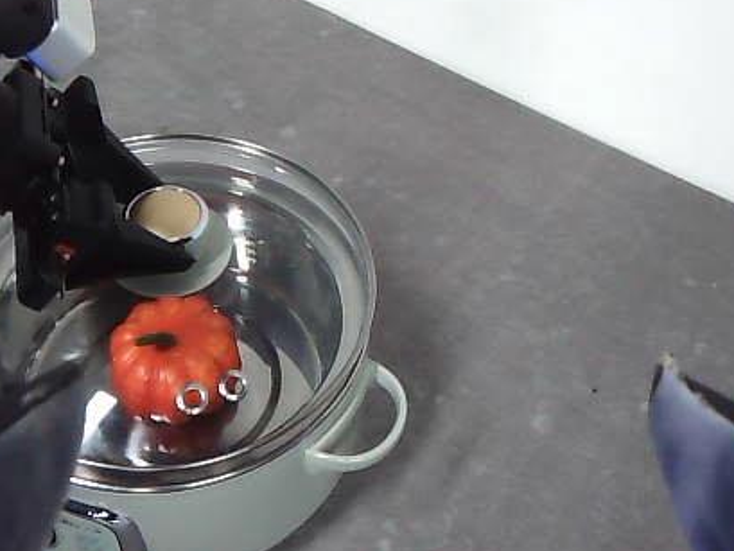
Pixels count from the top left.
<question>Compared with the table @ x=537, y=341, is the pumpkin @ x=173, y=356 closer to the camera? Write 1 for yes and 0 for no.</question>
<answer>1</answer>
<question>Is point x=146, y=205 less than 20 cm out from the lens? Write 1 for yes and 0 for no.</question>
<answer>0</answer>
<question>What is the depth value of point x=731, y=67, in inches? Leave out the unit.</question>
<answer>27.8</answer>
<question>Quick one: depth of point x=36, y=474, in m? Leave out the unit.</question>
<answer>0.111</answer>
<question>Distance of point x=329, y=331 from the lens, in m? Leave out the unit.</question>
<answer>0.527</answer>
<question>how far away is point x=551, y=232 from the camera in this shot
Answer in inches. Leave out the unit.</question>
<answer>29.1</answer>
